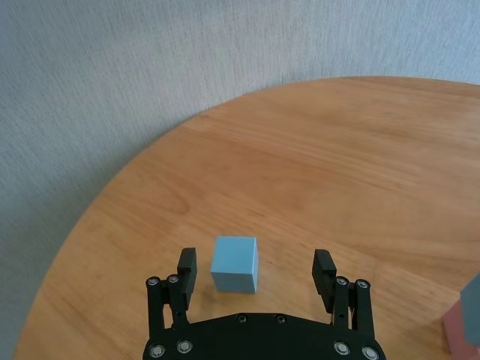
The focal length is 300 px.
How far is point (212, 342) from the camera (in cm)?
10.5
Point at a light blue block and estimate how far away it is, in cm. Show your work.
Position in the image: (234, 269)
Edge pixels: (233, 291), (236, 236)
Span in the image = sqrt((236 - 233)^2 + (291 - 236)^2) = 55 px
Physical span: about 4.0 cm
Distance = focal length * physical span / span in the image = 300 * 4.0 / 55 = 21.8 cm
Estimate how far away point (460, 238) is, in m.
0.229
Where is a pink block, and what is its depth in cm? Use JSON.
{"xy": [457, 334], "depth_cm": 17.1}
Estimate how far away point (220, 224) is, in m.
0.267
